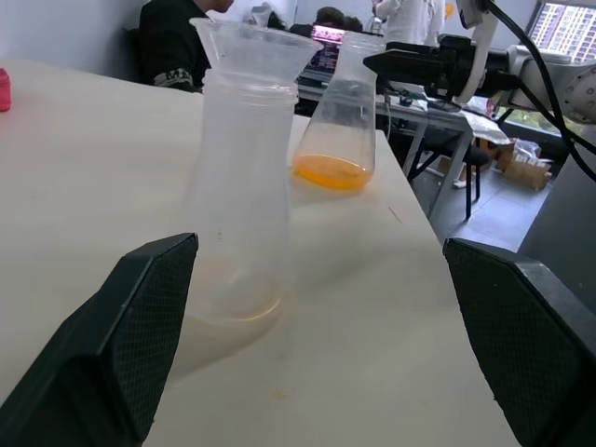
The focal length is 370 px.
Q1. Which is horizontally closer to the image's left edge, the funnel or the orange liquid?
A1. the funnel

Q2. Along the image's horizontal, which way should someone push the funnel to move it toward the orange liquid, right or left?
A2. right

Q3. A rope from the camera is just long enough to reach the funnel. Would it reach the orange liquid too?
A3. no

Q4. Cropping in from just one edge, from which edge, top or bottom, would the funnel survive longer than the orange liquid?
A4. bottom

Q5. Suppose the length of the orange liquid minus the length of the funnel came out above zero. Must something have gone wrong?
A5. no

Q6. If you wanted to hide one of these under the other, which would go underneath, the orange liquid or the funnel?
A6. the funnel

